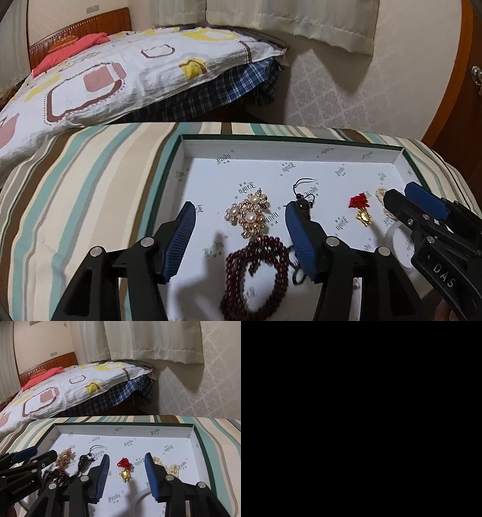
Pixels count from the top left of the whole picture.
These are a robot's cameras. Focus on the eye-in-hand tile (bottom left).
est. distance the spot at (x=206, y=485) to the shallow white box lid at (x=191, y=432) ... 148 mm
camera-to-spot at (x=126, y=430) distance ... 216 mm
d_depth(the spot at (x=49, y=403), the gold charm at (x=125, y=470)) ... 356 mm
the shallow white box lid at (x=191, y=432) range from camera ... 179 mm
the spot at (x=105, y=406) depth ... 696 mm
